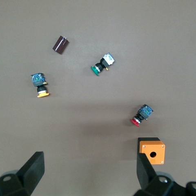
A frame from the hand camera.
How much more must the gripper move forward for its fingers to be level with the button at (x=40, y=84) (inches)?
Answer:
14.6 inches
What direction, left or right, puts the gripper in line with the button at (x=40, y=84)?
Answer:
left
